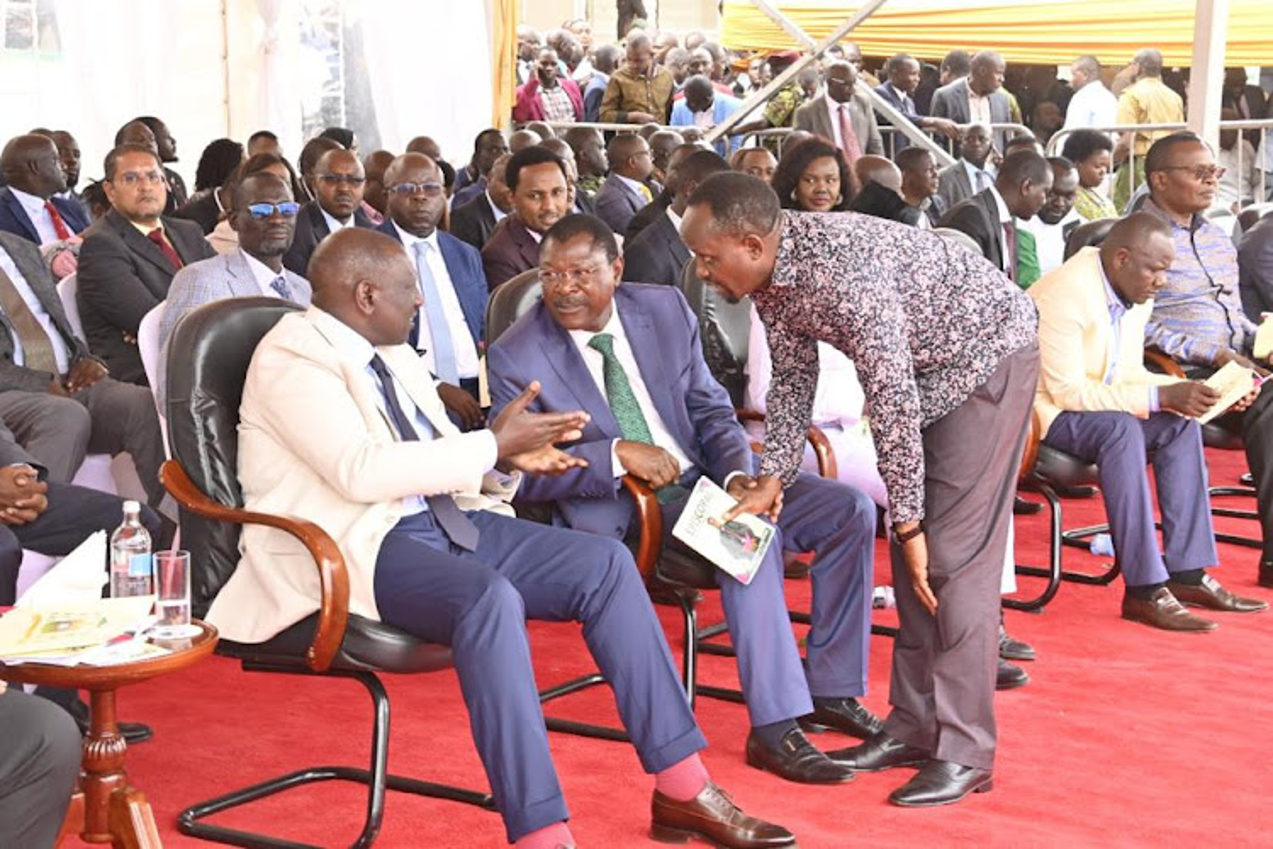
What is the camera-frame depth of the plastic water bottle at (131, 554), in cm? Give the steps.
Edge pixels: (131, 500), (131, 597)
Actual size parallel to the image plane ≈ 18.4 cm
Size in pixels = 597 - 500 = 97 px
Focal length ≈ 1740 px
Depth = focal length · actual size / size in pixels = 1740 · 18.4 / 97 = 330.1 cm
